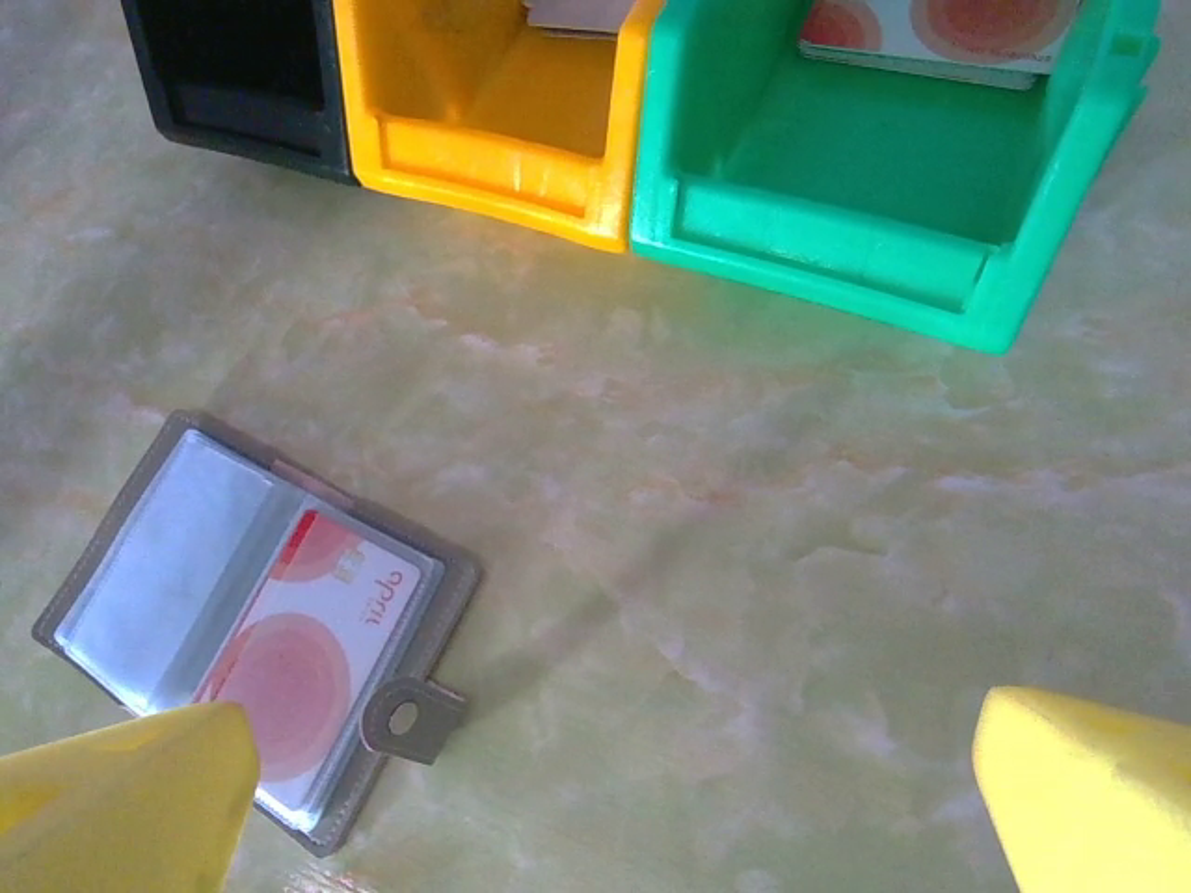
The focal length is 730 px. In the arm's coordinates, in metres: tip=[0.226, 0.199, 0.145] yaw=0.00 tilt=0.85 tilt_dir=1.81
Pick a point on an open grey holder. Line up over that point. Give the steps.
Open grey holder: pixel (187, 559)
Going straight down, the gripper lands at: (732, 734)
Gap right in the picture ≈ -0.196 m
Gap up in the picture ≈ 0.064 m
Picture right, in the arm's axes = (cos(yaw), sin(yaw)) = (cos(0.00), sin(0.00)) = (1.000, 0.000)
Picture up, in the arm's axes = (-sin(yaw), cos(yaw)) = (0.000, 1.000)
Move = gap right · picture right + gap up · picture up = -0.196 · (1.000, 0.000) + 0.064 · (0.000, 1.000) = (-0.196, 0.064) m
New position = tip + move = (0.226, 0.199) + (-0.196, 0.064) = (0.030, 0.263) m
Length of the move = √((-0.196)² + 0.064²) = 0.206 m
Lined up before the move (within 0.02 m)? 0.206 ≥ 0.02, so no
